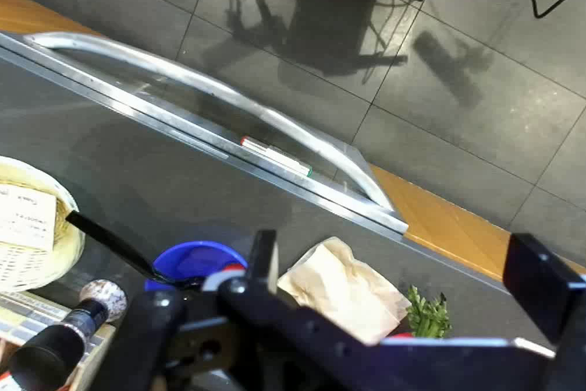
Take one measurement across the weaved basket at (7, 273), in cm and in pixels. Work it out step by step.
Real size ≈ 16.3 cm
Opposite edges: (13, 159), (13, 292)
Size in the image = 292 - 159 = 133 px
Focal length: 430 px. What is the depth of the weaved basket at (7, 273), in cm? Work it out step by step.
Distance = focal length × real size / size in the image = 430 × 16.3 / 133 = 52.7 cm
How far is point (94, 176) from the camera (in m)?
0.526
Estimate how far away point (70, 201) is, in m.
0.489
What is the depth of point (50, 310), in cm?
56.5
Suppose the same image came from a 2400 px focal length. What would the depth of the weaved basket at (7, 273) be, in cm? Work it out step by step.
Distance = focal length × real size / size in the image = 2400 × 16.3 / 133 = 294.1 cm
